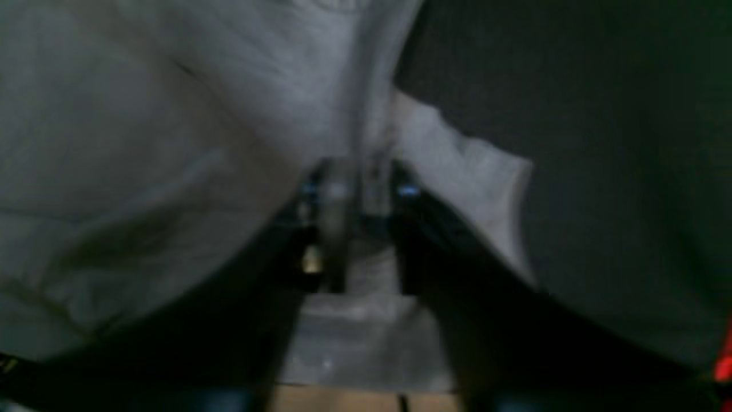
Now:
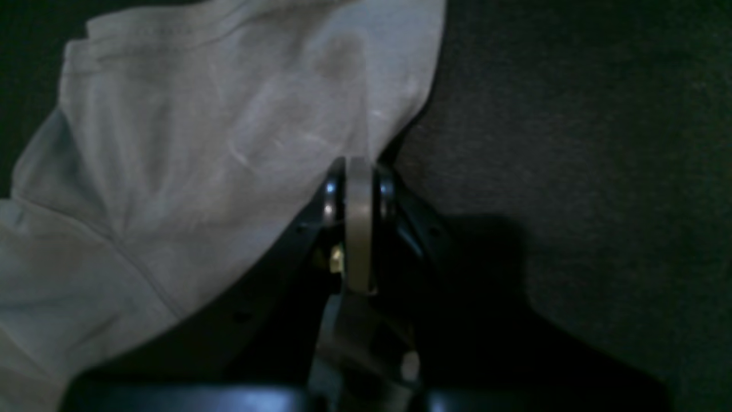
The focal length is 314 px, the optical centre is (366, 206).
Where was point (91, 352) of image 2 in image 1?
out of view
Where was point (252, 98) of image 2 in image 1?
out of view
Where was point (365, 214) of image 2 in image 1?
moved
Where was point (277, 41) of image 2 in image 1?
out of view
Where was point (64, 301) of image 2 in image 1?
out of view
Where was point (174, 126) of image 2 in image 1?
out of view
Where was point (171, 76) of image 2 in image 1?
out of view
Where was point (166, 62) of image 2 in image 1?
out of view
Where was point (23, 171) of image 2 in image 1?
out of view
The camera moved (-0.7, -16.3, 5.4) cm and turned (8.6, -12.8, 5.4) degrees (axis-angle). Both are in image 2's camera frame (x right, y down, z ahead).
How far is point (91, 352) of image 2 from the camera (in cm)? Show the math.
Same point in image 1: out of view, so can't triangulate
Depth by eye ≈ 14.0 cm
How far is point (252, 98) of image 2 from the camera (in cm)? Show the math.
Same point in image 1: out of view, so can't triangulate
Depth by eye ≈ 12.6 cm
